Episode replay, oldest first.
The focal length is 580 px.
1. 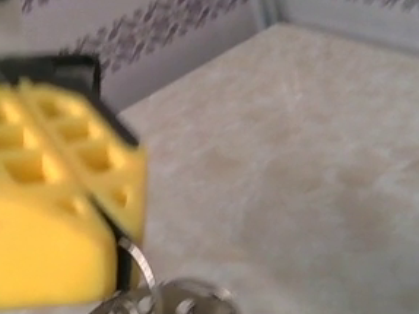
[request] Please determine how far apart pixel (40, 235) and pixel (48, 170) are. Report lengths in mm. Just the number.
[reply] 19
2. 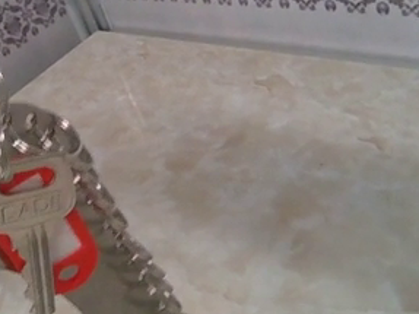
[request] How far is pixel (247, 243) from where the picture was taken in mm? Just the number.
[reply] 473
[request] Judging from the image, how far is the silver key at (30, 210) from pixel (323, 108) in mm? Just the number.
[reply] 468
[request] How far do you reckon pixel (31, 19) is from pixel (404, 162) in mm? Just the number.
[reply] 602
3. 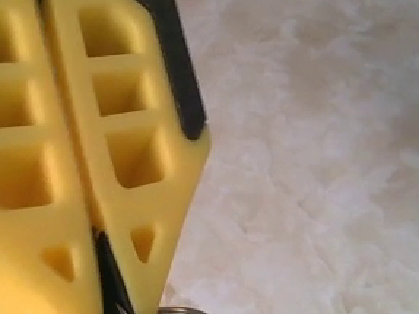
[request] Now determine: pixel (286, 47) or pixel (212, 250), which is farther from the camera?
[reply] pixel (286, 47)
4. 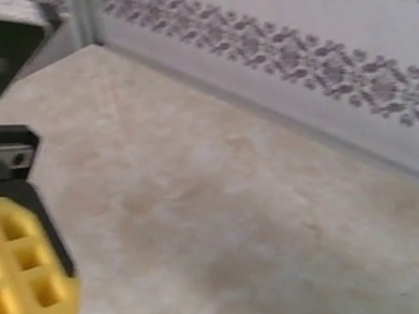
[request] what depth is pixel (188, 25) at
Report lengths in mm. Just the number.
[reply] 788
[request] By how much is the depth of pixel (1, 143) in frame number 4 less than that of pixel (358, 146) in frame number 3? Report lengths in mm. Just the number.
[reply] 231
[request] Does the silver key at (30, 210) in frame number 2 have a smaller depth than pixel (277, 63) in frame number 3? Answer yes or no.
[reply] yes
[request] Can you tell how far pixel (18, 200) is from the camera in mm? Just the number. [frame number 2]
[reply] 143
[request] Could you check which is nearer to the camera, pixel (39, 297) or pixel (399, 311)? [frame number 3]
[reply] pixel (39, 297)
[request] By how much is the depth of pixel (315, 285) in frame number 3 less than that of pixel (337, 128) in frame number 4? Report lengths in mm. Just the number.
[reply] 300
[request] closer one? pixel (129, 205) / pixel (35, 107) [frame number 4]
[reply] pixel (129, 205)
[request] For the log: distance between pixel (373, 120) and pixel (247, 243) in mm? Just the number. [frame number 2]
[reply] 175
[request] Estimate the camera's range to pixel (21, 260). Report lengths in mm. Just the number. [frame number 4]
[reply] 175
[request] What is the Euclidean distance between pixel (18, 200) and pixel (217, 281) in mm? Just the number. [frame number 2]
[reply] 324
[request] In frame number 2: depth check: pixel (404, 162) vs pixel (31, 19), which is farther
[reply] pixel (31, 19)
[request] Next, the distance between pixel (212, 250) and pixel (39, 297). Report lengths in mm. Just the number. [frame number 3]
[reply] 334
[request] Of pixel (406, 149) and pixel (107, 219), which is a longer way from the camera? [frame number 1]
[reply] pixel (406, 149)
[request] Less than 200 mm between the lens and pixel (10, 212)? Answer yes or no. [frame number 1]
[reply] yes
